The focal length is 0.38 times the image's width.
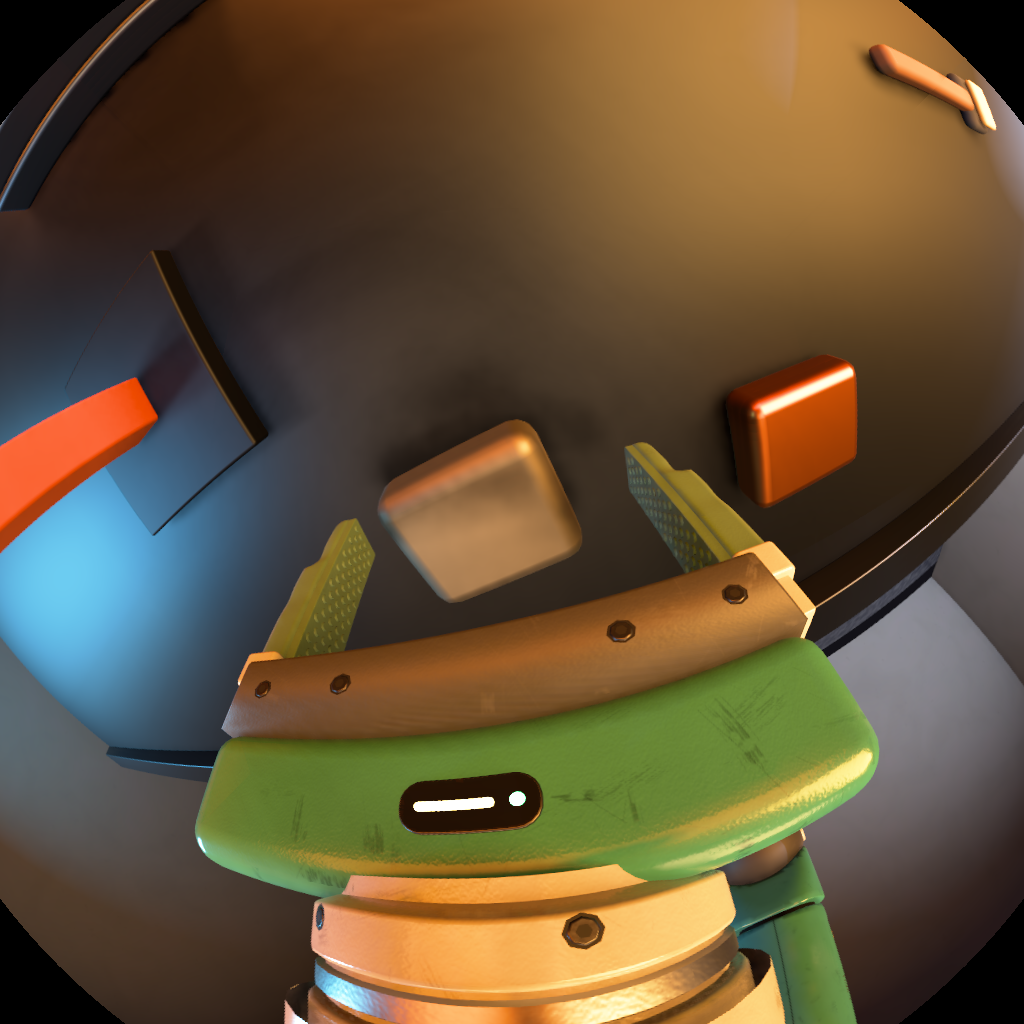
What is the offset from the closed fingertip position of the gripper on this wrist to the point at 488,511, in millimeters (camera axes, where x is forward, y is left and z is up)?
(5, 1, -3)

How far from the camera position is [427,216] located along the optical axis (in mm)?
122

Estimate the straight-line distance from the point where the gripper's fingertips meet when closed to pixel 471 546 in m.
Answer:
0.025

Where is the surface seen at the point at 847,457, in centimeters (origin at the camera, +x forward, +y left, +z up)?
(15.9, -18.9, 3.1)

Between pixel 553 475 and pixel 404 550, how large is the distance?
0.073m

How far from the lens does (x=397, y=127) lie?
3.86 inches

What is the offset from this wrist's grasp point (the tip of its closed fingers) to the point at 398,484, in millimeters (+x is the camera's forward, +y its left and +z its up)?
(9, 41, 8)

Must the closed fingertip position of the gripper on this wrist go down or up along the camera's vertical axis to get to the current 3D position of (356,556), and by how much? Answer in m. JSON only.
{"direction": "down", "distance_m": 0.021}

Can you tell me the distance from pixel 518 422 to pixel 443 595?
0.289ft

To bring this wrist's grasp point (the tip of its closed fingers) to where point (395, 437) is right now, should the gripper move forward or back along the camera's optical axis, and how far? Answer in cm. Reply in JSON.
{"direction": "forward", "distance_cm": 1.9}

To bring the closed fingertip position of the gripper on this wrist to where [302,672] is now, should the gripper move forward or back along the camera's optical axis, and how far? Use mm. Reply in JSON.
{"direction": "back", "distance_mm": 87}

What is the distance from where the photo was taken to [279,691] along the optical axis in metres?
0.061

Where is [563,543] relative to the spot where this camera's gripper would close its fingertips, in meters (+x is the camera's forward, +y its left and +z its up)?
(0.017, -0.031, -0.017)

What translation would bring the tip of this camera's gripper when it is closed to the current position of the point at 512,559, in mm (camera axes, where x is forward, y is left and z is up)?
(19, -8, -25)

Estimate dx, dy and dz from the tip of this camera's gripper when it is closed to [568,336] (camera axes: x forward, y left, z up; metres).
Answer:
(0.001, -0.032, 0.072)

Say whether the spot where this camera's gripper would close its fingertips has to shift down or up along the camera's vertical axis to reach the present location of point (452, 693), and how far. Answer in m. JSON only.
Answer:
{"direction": "down", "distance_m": 0.032}

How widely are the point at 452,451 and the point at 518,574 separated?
0.208 ft

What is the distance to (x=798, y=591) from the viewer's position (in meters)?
0.066

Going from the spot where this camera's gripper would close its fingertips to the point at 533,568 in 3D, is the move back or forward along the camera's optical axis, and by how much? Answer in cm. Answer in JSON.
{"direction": "forward", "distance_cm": 2.3}

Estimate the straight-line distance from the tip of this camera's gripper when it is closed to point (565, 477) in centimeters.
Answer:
5.1
